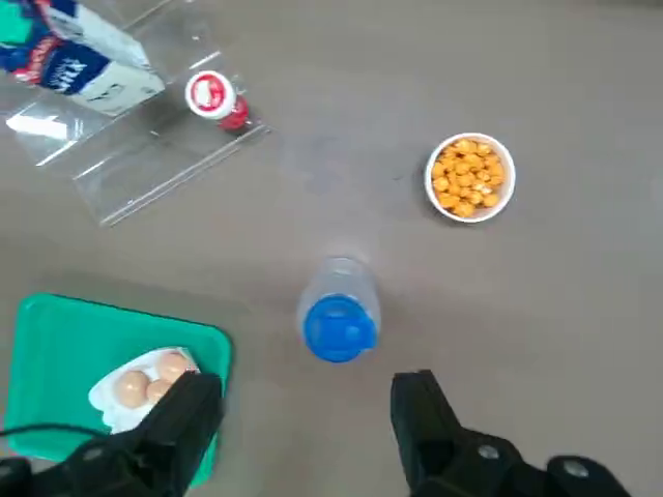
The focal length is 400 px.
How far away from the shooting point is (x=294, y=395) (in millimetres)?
636

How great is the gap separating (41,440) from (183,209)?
448mm

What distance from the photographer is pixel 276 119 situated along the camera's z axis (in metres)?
0.592

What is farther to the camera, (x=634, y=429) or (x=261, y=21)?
(x=634, y=429)

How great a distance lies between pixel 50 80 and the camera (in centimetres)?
36.9

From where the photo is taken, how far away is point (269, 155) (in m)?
0.598

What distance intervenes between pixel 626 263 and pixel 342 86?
0.499 m

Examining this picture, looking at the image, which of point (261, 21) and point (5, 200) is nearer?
point (261, 21)

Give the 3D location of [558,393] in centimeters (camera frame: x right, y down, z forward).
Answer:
(35.1, 22.1, 62.1)

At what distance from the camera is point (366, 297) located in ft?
1.341

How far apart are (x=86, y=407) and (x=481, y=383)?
0.636m

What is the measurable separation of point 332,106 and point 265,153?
12.0 centimetres

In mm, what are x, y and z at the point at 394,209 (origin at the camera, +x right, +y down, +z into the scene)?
(89, -65, 600)

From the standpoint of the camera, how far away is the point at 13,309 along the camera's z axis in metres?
0.637

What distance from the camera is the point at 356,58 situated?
579 mm

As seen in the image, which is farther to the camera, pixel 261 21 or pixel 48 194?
pixel 48 194

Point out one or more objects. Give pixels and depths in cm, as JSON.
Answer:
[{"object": "blue cap", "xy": [338, 326], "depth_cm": 36.7}]

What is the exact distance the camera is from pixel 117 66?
411 mm
